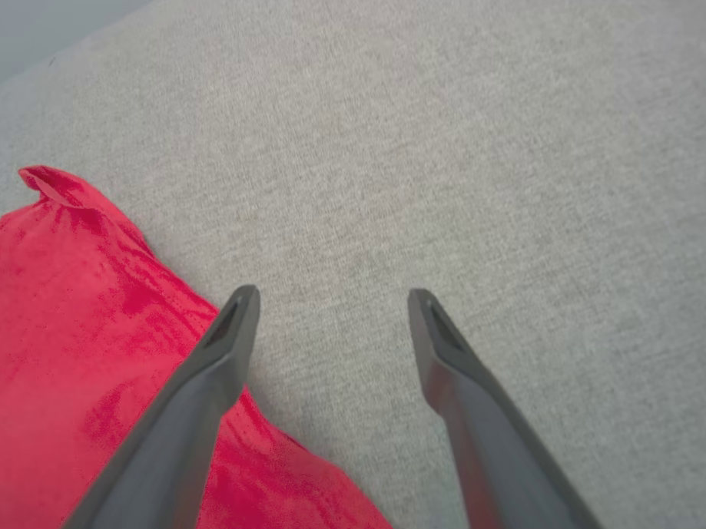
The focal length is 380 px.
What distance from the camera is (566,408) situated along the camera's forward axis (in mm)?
129

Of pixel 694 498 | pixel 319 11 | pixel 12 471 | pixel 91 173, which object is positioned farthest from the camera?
pixel 319 11

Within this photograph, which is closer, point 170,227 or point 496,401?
point 496,401

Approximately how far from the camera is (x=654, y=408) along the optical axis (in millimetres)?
125

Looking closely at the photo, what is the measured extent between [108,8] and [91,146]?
379 mm

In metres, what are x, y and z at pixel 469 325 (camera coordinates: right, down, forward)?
(0.043, 0.023, 0.144)

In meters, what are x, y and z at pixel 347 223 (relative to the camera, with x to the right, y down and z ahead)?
(-0.002, -0.018, 0.167)

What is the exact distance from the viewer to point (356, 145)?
0.182m

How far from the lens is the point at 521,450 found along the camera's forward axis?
0.063 meters

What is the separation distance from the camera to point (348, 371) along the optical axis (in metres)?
0.144

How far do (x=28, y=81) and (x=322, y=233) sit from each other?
32.3cm

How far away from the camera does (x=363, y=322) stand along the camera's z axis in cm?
15.0

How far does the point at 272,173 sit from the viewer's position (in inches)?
7.24

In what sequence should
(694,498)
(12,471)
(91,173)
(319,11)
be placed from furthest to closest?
1. (319,11)
2. (91,173)
3. (12,471)
4. (694,498)

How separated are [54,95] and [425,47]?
0.272 m

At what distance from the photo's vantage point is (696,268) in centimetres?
13.8

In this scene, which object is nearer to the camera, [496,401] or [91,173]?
[496,401]

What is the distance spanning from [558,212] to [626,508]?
0.332 feet

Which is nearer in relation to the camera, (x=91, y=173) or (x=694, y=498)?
(x=694, y=498)

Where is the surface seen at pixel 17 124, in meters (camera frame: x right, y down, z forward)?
(-0.253, -0.106, 0.255)

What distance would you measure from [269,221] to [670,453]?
166mm

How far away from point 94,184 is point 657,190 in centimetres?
27.3

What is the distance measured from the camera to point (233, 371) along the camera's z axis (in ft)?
0.270
